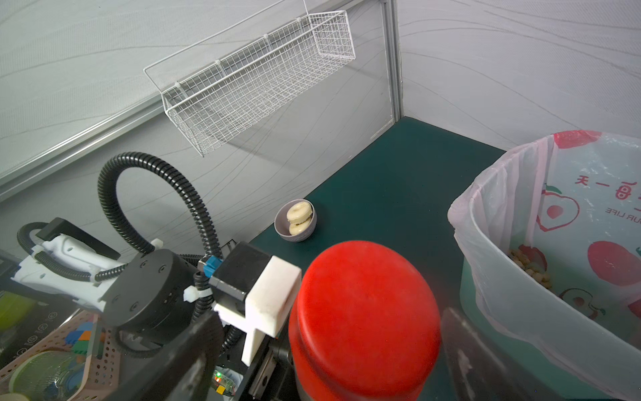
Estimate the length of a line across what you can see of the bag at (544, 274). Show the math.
Actual size ≈ 22.9 cm
Opposite edges: (544, 137), (544, 354)
Apparent size = 354 - 137 = 217 px
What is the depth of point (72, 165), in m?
0.43
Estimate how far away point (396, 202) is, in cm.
62.2
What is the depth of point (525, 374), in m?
0.06
